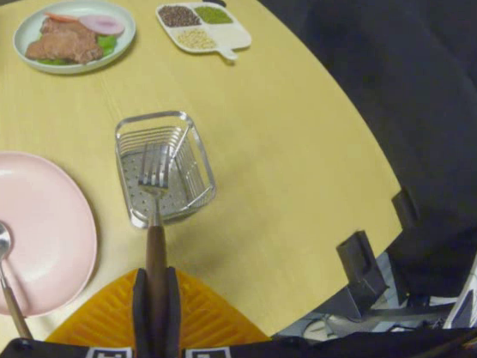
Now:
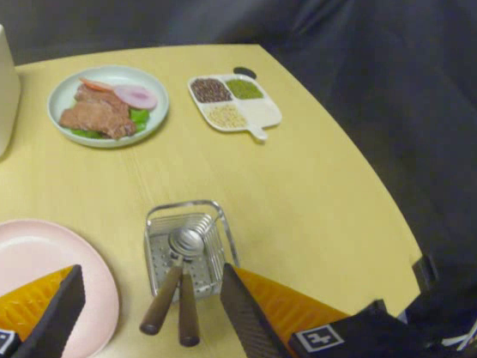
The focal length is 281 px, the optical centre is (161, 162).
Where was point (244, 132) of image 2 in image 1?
[214, 53]
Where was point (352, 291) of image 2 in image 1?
[330, 218]
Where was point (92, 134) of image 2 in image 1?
[59, 61]
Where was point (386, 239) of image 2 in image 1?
[362, 166]
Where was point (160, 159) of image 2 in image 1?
[128, 82]
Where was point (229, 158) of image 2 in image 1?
[199, 80]
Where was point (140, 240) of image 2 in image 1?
[112, 160]
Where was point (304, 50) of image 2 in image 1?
out of view
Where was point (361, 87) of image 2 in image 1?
[335, 22]
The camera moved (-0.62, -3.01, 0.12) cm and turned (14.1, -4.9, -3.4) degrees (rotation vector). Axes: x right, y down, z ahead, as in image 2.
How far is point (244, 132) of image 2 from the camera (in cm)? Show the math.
Same point in image 1: (214, 53)
Lens distortion: too large to triangulate
Depth by eye ≈ 49.4 cm
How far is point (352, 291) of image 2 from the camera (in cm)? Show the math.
Same point in image 1: (330, 218)
Lens distortion: too large to triangulate
Depth by eye ≈ 30.1 cm
